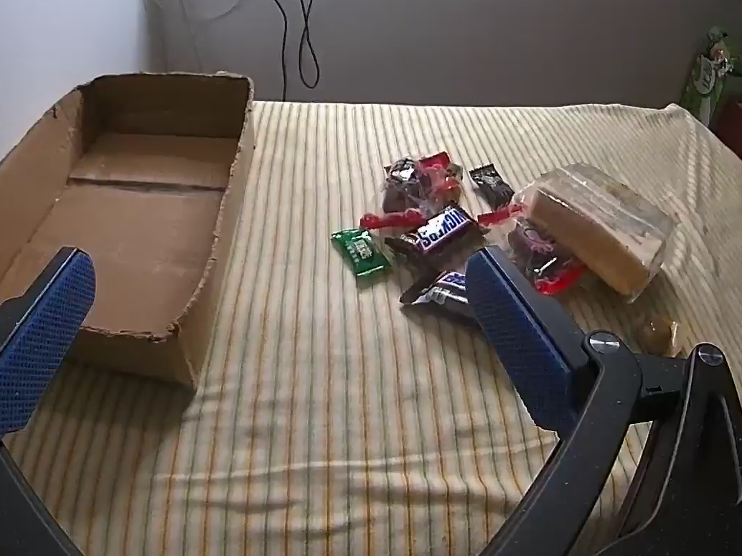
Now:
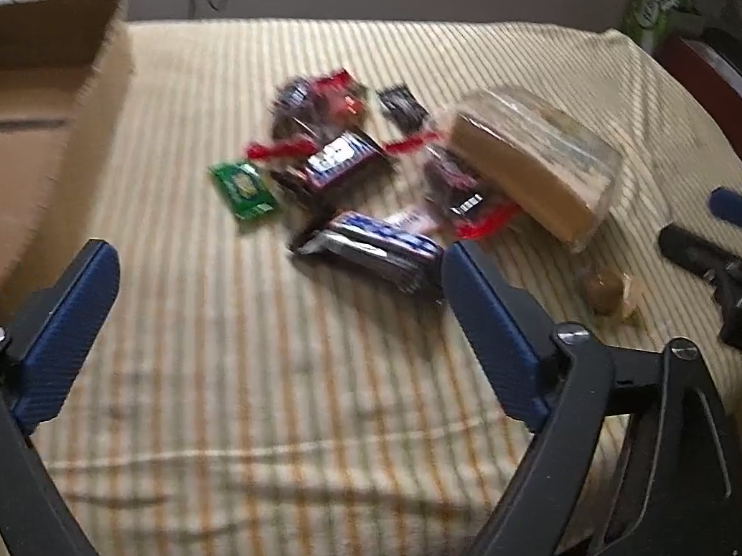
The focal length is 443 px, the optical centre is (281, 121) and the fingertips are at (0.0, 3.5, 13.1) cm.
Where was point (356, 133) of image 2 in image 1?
[454, 206]
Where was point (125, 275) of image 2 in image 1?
[262, 320]
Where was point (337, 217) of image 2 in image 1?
[441, 276]
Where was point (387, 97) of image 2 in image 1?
[476, 175]
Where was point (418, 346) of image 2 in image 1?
[505, 380]
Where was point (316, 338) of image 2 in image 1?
[423, 373]
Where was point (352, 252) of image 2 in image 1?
[454, 303]
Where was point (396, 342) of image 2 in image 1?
[487, 377]
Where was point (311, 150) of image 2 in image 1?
[420, 221]
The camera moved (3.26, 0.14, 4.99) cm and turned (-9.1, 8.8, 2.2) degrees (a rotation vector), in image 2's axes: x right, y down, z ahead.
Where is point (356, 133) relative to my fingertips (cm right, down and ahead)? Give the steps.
Match in image 1: (454, 206)
Lens distortion: too large to triangulate
Depth by eye ≈ 28.3 cm
Right of the camera = (x - centre x) × depth / focal length = (356 - 281) × 28.3 / 443 = 4.8 cm
Down from the camera = (y - centre y) × depth / focal length = (133 - 121) × 28.3 / 443 = 0.8 cm
Offset = (right, down, depth) - fingertips = (4.8, 0.8, 28.3) - (0.0, 3.5, 13.1) = (4.8, -2.7, 15.2) cm
Would the fingertips close on that exact spot? no
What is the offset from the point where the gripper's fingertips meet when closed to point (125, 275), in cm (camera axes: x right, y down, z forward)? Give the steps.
Match in image 1: (262, 320)
Lens distortion: too large to triangulate
Depth by eye ≈ 20.3 cm
Right of the camera ≈ -7.8 cm
Down from the camera ≈ 7.8 cm
Offset = (right, down, depth) - fingertips = (-7.8, 7.8, 20.3) - (0.0, 3.5, 13.1) = (-7.8, 4.3, 7.2) cm
Would the fingertips close on that exact spot? no
